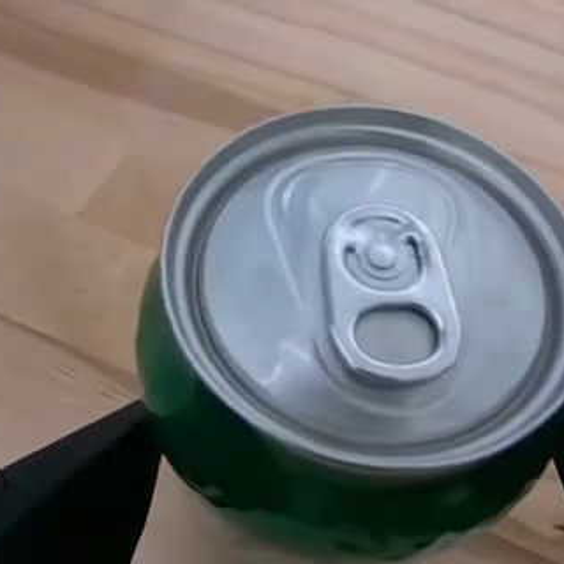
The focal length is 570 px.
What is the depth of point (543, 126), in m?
0.273
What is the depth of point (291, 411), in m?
0.072
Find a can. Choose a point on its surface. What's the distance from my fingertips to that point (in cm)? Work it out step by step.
Where the fingertips would meet: at (363, 418), depth ≈ 10.9 cm
Can: at (367, 325), depth ≈ 7.6 cm
Ahead = object depth - fingertip depth = 7.6 - 10.9 = -3.3 cm
Right of the fingertips ≈ -0.3 cm
Down from the fingertips ≈ -1.8 cm
Total distance = √(ahead² + right² + down²) = √((-3.3)² + (-0.3)² + (-1.8)²) = 3.8 cm
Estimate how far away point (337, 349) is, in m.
0.074
